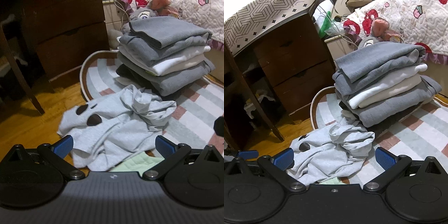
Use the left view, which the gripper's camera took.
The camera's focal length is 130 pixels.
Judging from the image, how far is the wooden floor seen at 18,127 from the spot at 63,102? 0.261 metres
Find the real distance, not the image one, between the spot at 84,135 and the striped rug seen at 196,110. 0.410 metres
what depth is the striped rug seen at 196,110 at 0.417 metres
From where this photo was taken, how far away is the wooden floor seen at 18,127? 0.489 metres
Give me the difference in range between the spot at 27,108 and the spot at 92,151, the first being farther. 0.246 metres
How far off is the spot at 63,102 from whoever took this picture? 0.559 metres
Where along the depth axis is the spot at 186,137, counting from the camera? 0.355 metres
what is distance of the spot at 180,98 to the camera 0.470 metres
